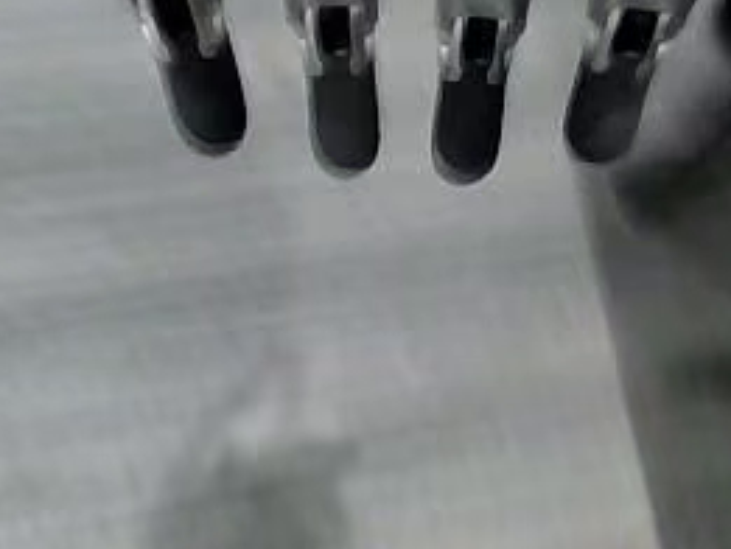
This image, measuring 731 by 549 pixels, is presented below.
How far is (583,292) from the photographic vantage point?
64.5 centimetres

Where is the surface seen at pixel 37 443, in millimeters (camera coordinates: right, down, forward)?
(-217, 115, 603)

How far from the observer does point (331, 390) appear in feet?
2.024

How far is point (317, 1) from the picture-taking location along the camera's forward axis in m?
0.153

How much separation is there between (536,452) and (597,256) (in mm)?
159

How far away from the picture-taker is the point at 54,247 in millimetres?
651

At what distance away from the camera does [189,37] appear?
0.479 feet

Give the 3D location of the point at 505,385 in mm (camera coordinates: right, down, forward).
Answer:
(102, 81, 622)

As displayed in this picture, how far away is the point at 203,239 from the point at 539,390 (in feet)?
0.880

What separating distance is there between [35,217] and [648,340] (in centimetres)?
45.7

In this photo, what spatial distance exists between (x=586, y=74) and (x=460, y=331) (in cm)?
47.7

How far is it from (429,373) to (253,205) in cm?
18.1

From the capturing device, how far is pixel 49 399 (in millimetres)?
612

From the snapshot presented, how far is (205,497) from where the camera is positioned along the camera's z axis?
0.593 meters

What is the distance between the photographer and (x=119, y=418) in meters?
0.608

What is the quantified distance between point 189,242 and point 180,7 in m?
0.521

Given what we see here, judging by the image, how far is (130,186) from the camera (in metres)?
0.667

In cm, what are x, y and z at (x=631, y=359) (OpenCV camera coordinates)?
(19.9, 6.4, 63.1)
